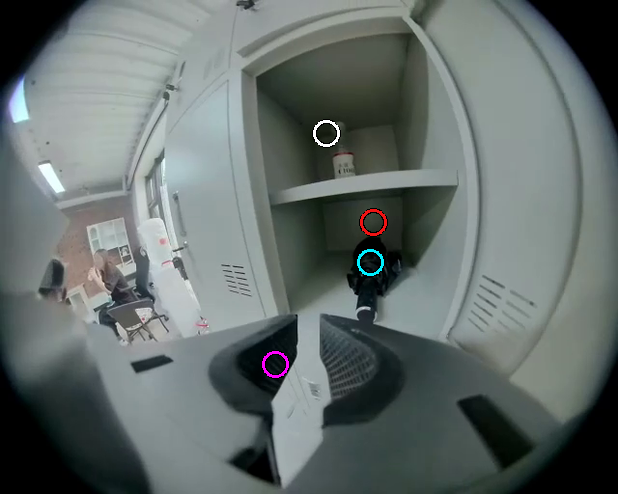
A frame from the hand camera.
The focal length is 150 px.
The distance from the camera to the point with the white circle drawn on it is four hundred thirty-six millimetres.
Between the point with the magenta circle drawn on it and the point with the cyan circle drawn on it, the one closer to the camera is the point with the magenta circle drawn on it.
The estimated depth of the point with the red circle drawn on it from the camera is five hundred five millimetres.
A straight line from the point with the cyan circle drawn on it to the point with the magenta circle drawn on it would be two hundred fifty-one millimetres long.
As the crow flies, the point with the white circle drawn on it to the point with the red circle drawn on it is three hundred sixty-three millimetres.
